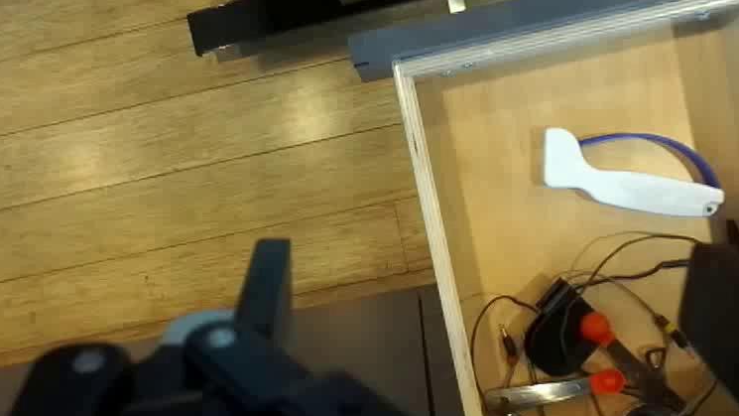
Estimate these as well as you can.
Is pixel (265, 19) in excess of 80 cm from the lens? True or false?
True
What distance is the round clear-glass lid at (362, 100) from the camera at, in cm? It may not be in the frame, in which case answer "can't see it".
can't see it
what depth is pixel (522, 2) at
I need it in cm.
48
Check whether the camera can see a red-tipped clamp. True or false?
True
